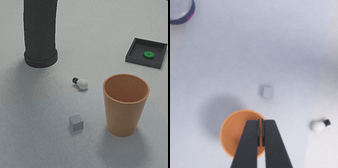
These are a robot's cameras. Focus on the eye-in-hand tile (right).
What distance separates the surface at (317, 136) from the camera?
Its depth is about 49.0 cm.
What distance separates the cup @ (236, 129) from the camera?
Its depth is about 49.2 cm.
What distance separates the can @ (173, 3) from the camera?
Its depth is about 50.9 cm.
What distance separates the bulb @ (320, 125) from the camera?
Its depth is about 47.2 cm.
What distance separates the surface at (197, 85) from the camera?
Its depth is about 51.4 cm.
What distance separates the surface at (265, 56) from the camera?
Its depth is about 52.1 cm.
